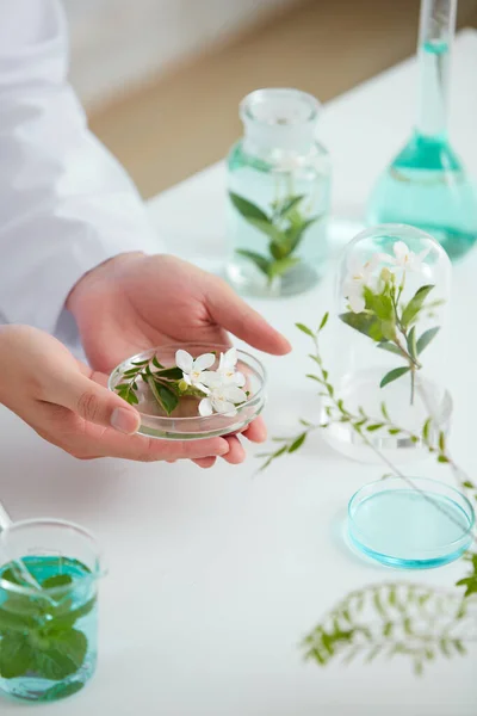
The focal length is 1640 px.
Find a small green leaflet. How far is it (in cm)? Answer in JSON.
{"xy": [365, 325], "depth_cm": 98.5}
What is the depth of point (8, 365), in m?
0.962
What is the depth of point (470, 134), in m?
1.390
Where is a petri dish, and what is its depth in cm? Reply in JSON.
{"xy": [189, 407], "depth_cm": 96.7}
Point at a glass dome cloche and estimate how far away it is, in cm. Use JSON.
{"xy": [391, 341], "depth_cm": 96.2}
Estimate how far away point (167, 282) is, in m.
1.061
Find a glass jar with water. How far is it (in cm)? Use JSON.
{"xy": [277, 195], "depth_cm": 115.4}
